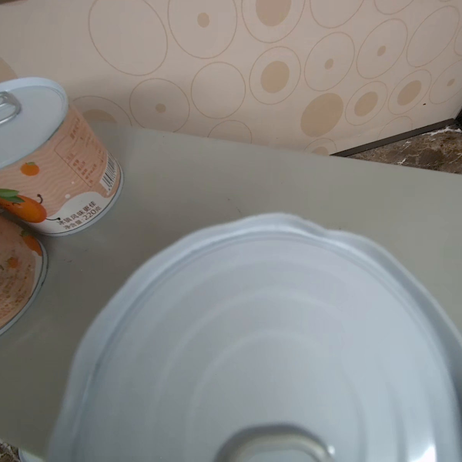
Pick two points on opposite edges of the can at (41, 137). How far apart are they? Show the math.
Physical size ≈ 7.0 cm
Opposite edges: (0, 205), (66, 96)
Size in the image = sqrt((66 - 0)^2 + (205 - 96)^2) = 127 px
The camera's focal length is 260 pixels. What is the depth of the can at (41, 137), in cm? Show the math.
Distance from the camera = focal length * physical size / size in the image = 260 * 7.0 / 127 = 14.3 cm
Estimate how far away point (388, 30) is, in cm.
49.2
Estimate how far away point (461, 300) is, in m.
0.141
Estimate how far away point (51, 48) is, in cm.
36.6
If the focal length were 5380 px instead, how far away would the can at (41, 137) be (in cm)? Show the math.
Distance from the camera = focal length * physical size / size in the image = 5380 * 7.0 / 127 = 296.5 cm
